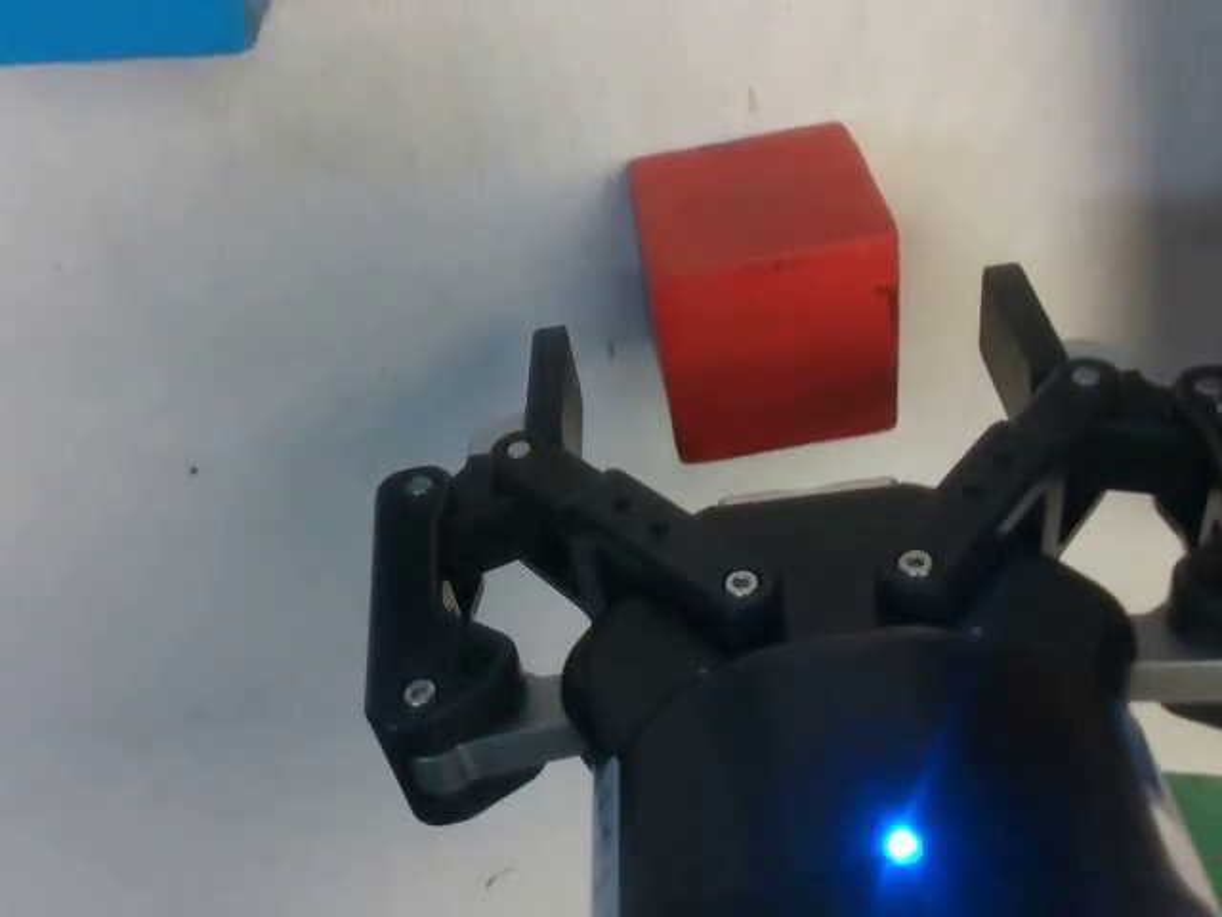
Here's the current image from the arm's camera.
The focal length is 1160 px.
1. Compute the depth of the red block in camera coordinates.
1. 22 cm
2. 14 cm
1
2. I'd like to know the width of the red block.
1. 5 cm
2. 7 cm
1
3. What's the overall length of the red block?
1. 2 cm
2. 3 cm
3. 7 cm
3
